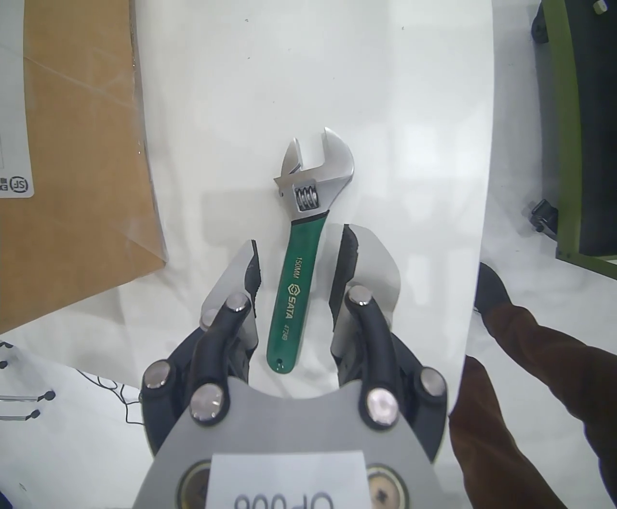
farther from viewpoint pixel (162, 103) vs pixel (247, 282) = pixel (162, 103)
excess range of pixel (167, 185) relative to the green-handled adjustable wrench at (314, 179) = 3.2 cm
the box at (72, 169) observed depth = 11.2 cm
